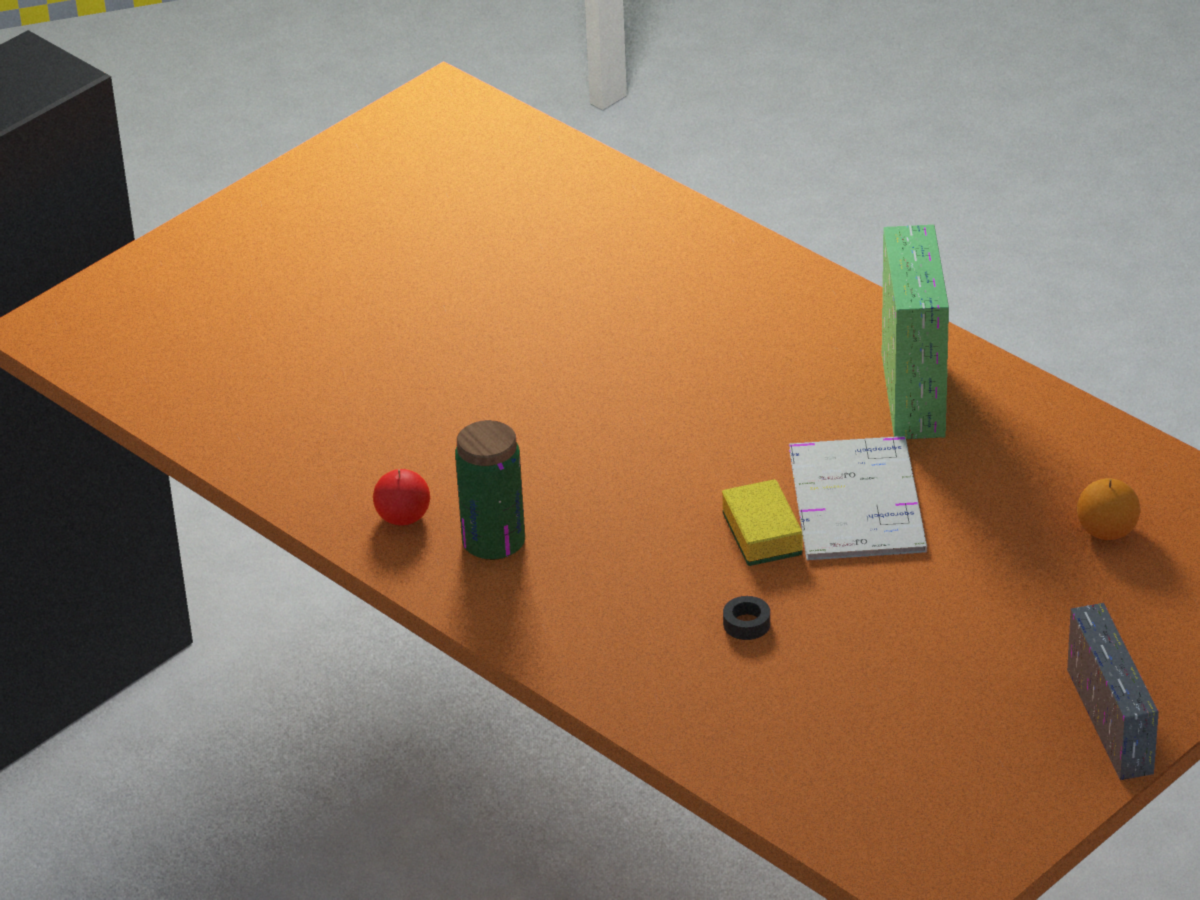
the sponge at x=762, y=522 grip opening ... 0.07 m
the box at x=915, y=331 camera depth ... 4.20 m
